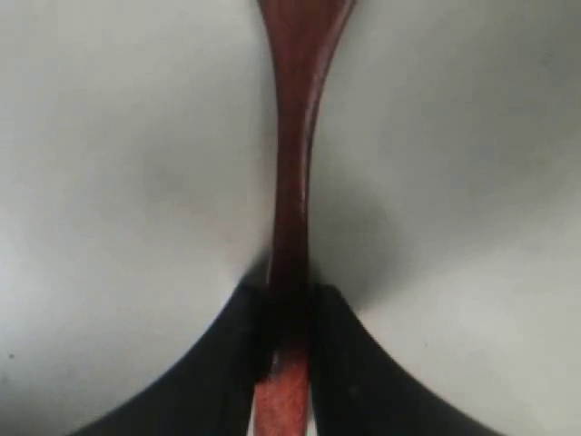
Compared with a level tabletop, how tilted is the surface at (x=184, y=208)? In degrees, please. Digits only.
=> 0
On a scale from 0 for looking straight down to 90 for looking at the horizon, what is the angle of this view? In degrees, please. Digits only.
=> 23
